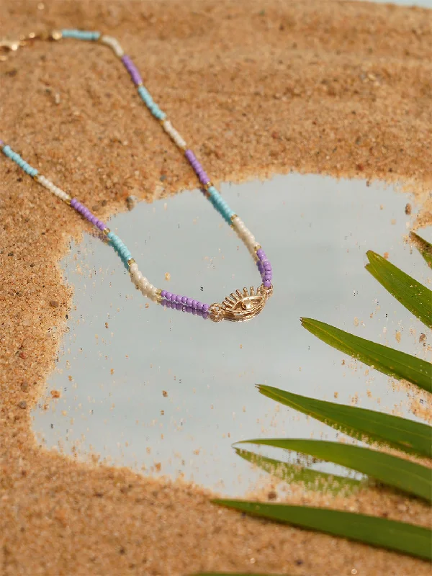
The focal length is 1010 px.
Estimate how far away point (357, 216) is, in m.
0.328
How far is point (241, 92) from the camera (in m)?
0.356
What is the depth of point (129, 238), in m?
0.324
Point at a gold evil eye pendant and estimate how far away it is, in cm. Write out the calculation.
Position in the image: (241, 304)
Opposite edges: (210, 317), (272, 292)
Size in the image = √((272 - 210)² + (317 - 292)²) = 67 px
Real size ≈ 2.0 cm
Depth = focal length × real size / size in the image = 1010 × 2.0 / 67 = 30.1 cm
